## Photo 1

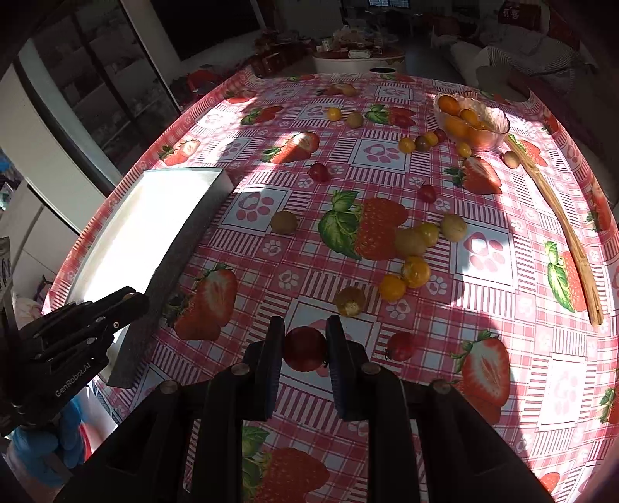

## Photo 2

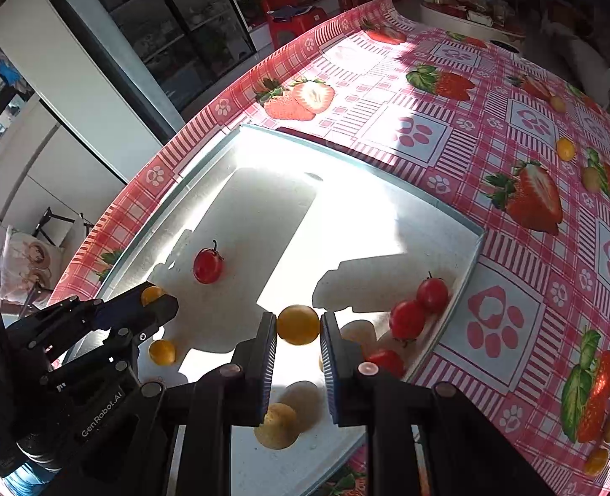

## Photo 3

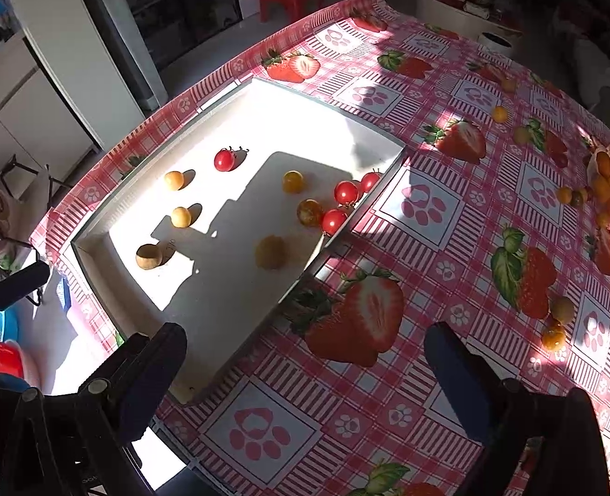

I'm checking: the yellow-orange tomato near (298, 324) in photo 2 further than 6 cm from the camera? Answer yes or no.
yes
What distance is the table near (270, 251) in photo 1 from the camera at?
Close to 23 cm.
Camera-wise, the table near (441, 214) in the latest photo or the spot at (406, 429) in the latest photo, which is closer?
The spot at (406, 429) in the latest photo is nearer.
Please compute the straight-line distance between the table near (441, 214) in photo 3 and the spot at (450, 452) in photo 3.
That's roughly 21 cm.
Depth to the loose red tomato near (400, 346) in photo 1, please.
About 15 cm.
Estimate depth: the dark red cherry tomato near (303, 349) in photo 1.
Roughly 10 cm from the viewpoint.
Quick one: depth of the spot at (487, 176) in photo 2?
The spot at (487, 176) in photo 2 sits about 17 cm away.
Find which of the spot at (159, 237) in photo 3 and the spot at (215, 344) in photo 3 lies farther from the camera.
The spot at (159, 237) in photo 3 is more distant.
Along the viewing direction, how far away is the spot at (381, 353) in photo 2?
12 cm, roughly.
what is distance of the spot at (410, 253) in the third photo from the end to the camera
The camera is 18 cm from the spot at (410, 253) in the third photo from the end.
